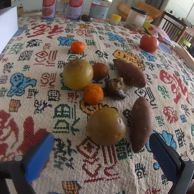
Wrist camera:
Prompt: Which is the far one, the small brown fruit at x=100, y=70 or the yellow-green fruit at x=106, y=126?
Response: the small brown fruit

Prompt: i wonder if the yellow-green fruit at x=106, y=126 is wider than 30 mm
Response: yes

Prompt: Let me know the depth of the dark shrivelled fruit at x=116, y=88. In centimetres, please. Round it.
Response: 19 cm

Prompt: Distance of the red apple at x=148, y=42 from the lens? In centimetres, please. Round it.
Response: 33 cm

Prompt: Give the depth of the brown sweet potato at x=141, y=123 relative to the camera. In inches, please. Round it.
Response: 6 in

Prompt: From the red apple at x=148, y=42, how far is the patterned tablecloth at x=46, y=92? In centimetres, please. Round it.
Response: 34 cm

